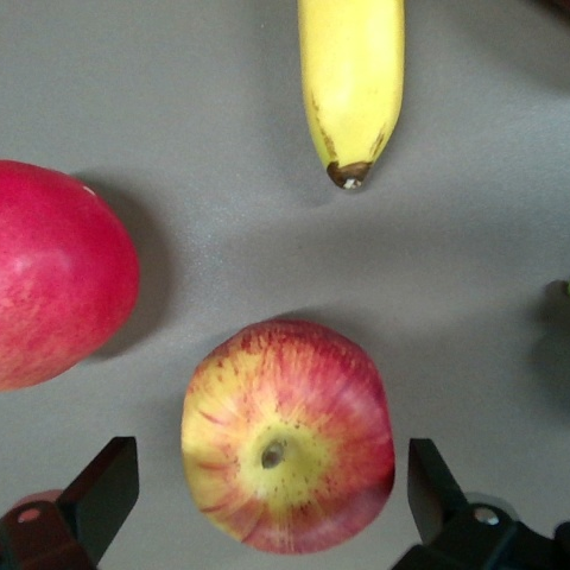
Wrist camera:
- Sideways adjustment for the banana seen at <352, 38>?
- Right 1.0 in.
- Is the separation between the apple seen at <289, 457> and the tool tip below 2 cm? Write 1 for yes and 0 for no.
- 0
